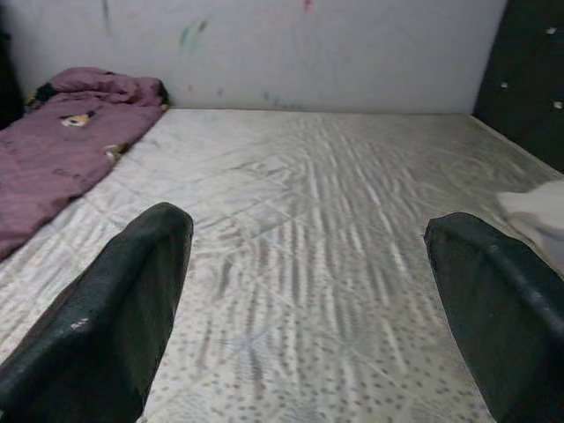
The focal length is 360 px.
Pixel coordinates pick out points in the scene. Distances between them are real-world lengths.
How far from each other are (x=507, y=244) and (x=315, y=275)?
558 millimetres

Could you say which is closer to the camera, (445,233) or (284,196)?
(445,233)

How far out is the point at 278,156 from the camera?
104.6 centimetres

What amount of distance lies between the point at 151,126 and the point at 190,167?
36.4 cm

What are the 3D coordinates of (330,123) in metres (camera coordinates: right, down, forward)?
(0.178, -0.308, 1.302)

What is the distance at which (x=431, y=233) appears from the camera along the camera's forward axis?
103 millimetres

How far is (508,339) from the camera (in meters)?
0.069

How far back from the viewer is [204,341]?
1.654 feet

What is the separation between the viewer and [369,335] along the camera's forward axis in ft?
1.704

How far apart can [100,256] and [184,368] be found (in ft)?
1.491

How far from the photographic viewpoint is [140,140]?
113.1 centimetres

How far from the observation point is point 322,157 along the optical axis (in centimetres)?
104.9

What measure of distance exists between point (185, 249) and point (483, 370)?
0.250 ft

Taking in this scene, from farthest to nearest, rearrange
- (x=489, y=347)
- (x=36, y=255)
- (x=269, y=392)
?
(x=36, y=255) > (x=269, y=392) > (x=489, y=347)

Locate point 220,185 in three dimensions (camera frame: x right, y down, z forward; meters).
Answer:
(-0.151, -0.058, 0.889)

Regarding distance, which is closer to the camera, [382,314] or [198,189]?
[382,314]

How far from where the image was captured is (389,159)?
1054mm

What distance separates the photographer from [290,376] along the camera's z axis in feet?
1.512

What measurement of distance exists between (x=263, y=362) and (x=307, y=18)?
3.917ft

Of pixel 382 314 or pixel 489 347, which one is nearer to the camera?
pixel 489 347

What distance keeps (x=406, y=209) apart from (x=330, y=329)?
40.6cm

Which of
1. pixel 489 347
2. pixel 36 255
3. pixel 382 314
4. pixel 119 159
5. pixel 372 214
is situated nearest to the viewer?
pixel 489 347

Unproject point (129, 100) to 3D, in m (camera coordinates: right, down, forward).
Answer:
(-0.555, -0.396, 1.304)
